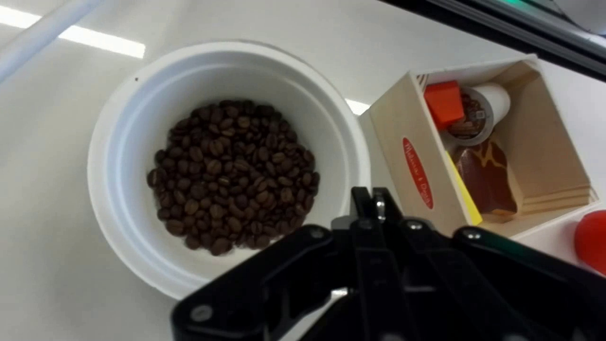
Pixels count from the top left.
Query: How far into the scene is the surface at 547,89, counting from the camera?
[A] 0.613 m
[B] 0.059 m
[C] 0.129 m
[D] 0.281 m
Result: [D] 0.281 m
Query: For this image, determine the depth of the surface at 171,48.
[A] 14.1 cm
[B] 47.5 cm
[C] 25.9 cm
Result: [C] 25.9 cm
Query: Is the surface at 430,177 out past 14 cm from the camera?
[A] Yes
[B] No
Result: [A] Yes
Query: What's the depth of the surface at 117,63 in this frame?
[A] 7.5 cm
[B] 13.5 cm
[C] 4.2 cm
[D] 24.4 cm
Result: [D] 24.4 cm
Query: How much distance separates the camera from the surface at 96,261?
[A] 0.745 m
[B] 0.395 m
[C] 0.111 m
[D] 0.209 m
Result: [D] 0.209 m
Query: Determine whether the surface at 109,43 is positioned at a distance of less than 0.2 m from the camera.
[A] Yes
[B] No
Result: [B] No
